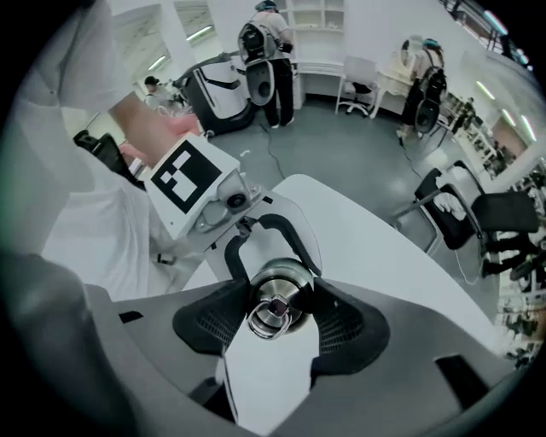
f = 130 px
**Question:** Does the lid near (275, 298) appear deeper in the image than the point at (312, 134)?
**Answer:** no

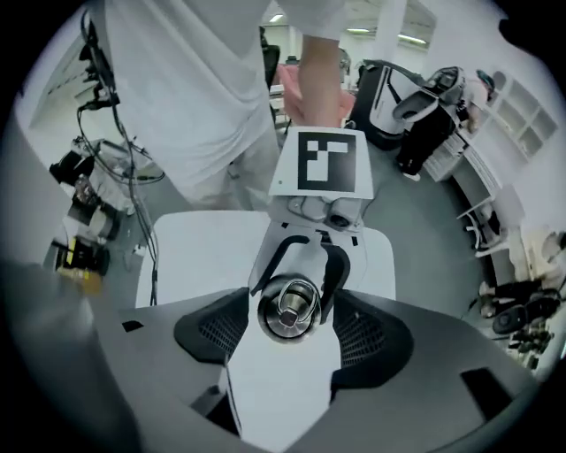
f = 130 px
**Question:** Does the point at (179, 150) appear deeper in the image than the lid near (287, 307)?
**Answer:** yes

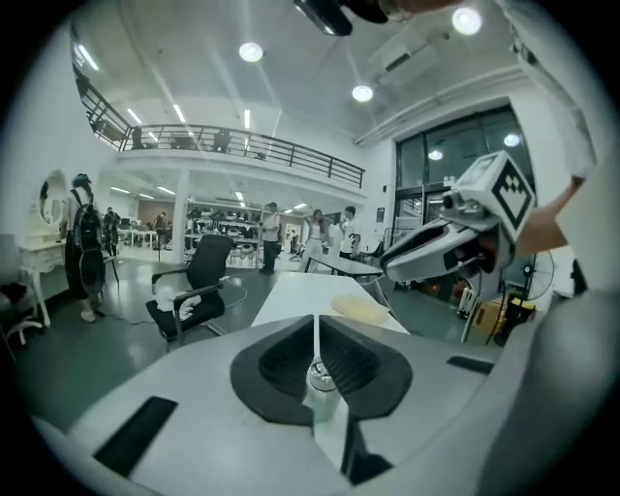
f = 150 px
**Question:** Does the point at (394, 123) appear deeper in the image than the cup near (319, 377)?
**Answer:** yes

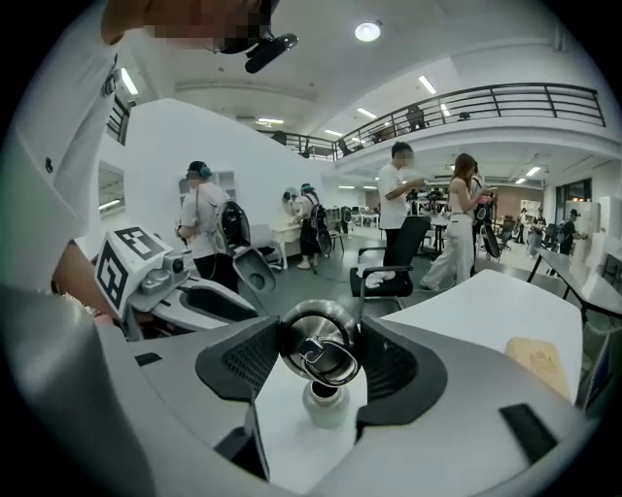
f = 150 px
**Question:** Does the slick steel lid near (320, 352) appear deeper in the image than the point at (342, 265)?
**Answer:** no

